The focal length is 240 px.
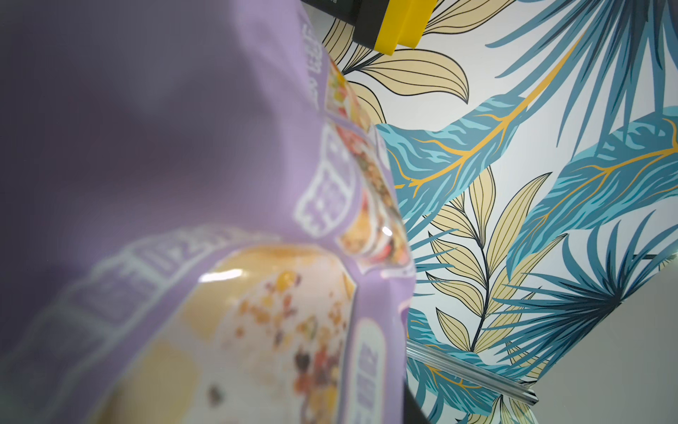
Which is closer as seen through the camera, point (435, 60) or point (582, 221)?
point (435, 60)

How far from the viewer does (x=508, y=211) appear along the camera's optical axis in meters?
0.561

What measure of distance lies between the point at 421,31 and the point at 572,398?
977 millimetres

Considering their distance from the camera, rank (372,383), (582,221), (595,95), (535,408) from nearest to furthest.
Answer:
(372,383) < (595,95) < (582,221) < (535,408)

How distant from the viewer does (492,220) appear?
57.5 centimetres

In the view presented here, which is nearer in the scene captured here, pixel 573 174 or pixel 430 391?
pixel 573 174

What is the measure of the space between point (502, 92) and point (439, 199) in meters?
0.231

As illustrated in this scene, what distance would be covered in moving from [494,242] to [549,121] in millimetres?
274

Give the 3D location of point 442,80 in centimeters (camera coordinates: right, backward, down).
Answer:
(21.4, -46.8, -23.4)

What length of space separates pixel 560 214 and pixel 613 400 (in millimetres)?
472

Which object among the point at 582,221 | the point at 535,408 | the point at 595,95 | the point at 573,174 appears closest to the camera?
the point at 595,95

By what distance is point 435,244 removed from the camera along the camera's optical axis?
61.9cm

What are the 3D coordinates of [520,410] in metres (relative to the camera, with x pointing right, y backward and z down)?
(0.600, -0.762, 0.607)

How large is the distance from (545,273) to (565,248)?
7.6 cm

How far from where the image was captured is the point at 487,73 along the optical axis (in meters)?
0.453

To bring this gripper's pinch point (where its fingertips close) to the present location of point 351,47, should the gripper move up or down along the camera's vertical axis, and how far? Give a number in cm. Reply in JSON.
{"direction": "up", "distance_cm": 34.3}

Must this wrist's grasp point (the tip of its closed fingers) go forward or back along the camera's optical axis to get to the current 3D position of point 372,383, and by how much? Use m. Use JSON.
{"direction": "back", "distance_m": 0.037}

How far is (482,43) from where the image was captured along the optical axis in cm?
43.6

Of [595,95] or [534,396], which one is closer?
[595,95]

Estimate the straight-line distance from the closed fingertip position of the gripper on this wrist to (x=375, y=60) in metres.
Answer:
0.499

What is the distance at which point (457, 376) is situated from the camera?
757 mm

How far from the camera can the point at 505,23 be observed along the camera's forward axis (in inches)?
16.52

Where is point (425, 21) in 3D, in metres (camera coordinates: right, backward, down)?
(0.108, -0.280, -0.205)

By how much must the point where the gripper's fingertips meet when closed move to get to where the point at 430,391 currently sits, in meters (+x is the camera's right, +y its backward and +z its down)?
(0.283, -0.599, 0.448)

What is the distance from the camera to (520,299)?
65.9 cm

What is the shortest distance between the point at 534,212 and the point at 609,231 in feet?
0.591

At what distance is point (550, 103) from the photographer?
0.461m
